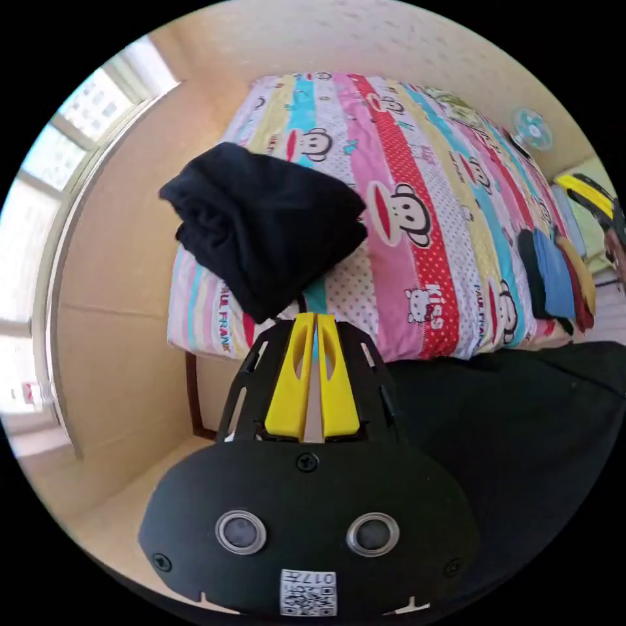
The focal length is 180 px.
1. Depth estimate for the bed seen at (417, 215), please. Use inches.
Roughly 15.7 in.
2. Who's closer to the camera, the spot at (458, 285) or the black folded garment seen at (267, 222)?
That would be the black folded garment seen at (267, 222).
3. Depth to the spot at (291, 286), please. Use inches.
Estimated at 10.7 in.
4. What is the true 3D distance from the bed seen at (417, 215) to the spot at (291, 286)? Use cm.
Estimated: 40.0 cm.
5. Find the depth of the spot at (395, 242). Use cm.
About 40.0 cm.
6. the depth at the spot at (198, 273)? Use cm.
Maybe 42.3 cm.
